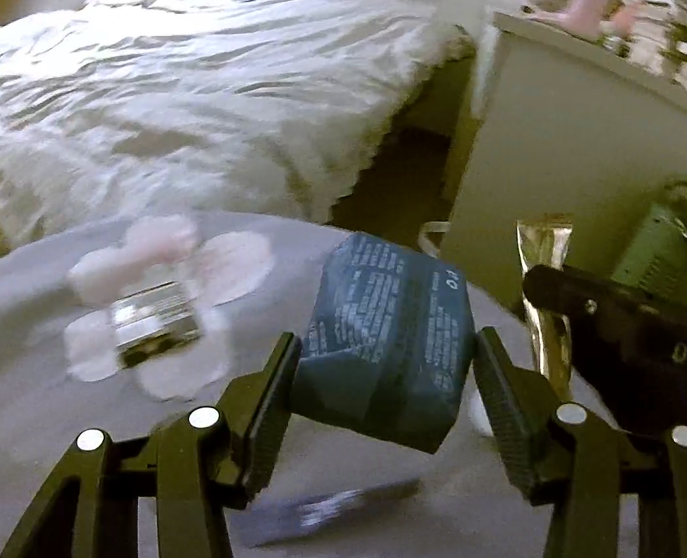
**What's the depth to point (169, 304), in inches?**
10.3

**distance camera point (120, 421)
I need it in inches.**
7.8

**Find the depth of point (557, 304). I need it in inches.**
6.0

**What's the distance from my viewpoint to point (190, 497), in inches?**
2.3

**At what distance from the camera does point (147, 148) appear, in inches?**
21.8

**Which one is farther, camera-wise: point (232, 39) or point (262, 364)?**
point (232, 39)

